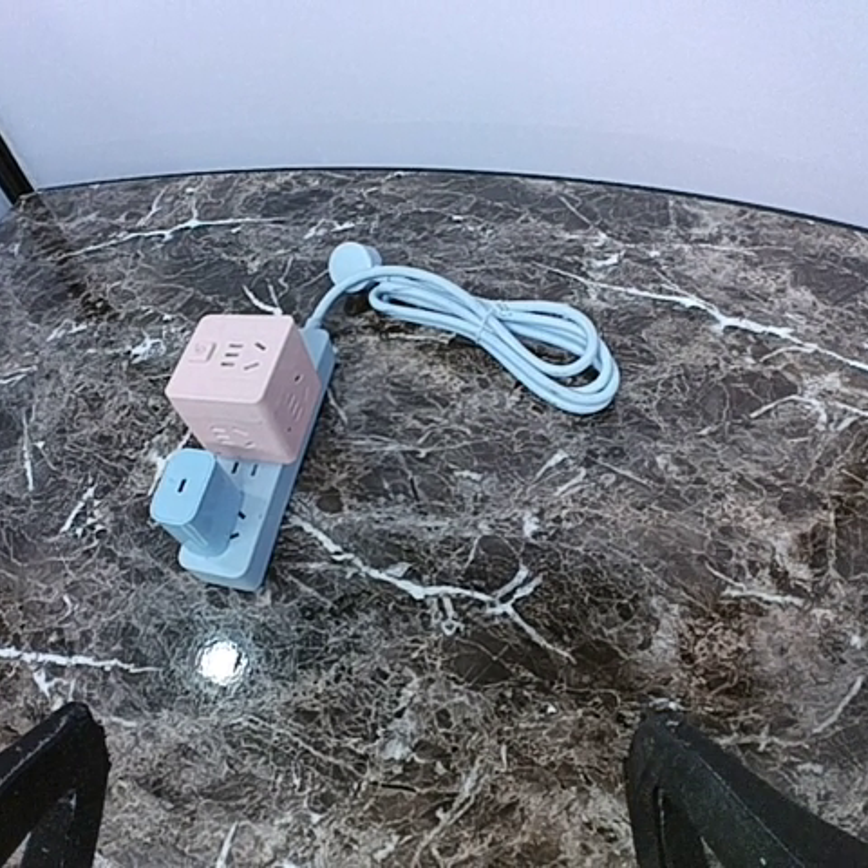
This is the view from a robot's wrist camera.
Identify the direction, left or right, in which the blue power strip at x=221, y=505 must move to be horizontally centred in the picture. right
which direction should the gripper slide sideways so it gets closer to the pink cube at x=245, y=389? left
